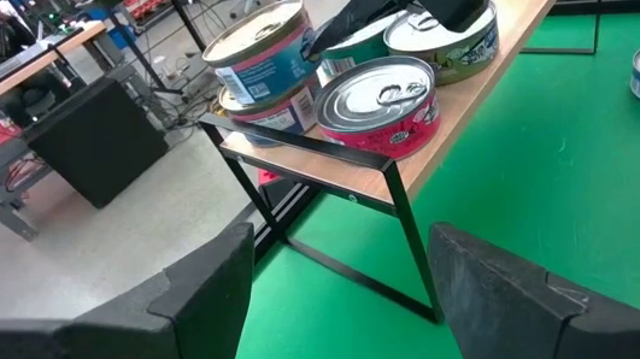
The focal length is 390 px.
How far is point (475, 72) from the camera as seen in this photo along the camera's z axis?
290 mm

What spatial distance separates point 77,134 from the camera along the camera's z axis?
214.3 cm

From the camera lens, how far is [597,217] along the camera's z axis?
33.8 centimetres

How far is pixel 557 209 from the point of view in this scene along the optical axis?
0.356m

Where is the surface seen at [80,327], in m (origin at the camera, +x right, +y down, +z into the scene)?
(-0.023, 0.014, 0.037)

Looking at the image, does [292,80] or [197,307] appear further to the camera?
[292,80]

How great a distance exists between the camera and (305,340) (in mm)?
355

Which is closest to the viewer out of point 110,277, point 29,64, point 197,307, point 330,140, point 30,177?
point 197,307

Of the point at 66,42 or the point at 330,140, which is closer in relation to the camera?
the point at 330,140

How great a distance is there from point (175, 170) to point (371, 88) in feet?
7.413

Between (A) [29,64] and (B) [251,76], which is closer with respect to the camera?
(B) [251,76]

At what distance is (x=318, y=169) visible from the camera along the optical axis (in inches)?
11.07

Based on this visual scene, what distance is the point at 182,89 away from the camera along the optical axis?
298.9 centimetres

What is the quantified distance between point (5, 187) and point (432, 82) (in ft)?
10.267

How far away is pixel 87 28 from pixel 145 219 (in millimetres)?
1243

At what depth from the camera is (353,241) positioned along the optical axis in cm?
41.5

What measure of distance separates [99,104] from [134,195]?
1.858 feet

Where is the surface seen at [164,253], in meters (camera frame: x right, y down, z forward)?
(-0.738, 0.351, 1.832)

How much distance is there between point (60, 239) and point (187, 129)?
1024 millimetres

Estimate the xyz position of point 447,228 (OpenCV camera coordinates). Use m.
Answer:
(0.033, 0.012, 0.101)

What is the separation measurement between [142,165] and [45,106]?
3.702ft

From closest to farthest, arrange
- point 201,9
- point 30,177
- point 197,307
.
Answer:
point 197,307
point 30,177
point 201,9

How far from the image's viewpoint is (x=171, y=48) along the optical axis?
11.590 feet
